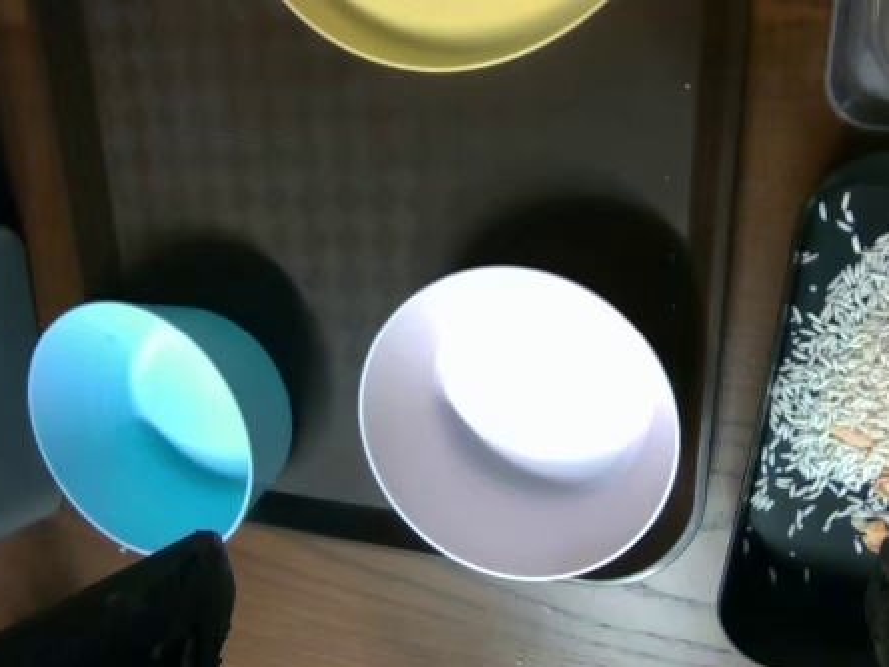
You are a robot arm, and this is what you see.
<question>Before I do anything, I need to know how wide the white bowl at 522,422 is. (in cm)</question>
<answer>11.9</answer>
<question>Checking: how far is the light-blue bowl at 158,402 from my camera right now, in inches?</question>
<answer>13.0</answer>
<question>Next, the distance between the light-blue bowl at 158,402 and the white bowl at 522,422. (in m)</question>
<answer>0.196</answer>
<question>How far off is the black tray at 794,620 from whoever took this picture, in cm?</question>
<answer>26.4</answer>
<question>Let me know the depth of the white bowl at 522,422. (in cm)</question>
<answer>27.7</answer>
